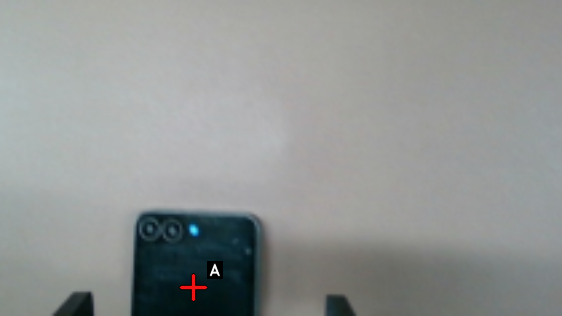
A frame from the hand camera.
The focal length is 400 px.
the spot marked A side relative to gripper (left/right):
left
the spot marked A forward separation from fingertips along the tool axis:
5 centimeters
